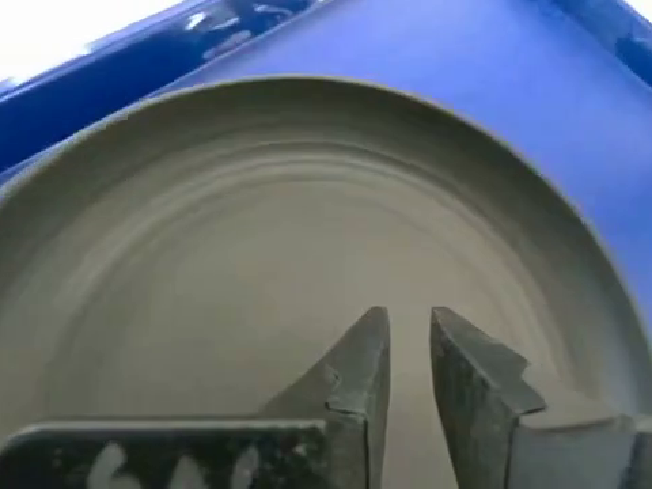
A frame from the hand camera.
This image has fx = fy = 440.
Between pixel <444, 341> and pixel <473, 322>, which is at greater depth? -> pixel <473, 322>
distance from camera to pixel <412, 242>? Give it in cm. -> about 19.0cm
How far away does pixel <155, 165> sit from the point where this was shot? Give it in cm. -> about 17.0cm
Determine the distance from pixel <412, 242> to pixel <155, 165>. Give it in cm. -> about 10.7cm
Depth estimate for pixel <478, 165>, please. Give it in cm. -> about 18.7cm
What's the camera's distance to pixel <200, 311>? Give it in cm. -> about 16.6cm
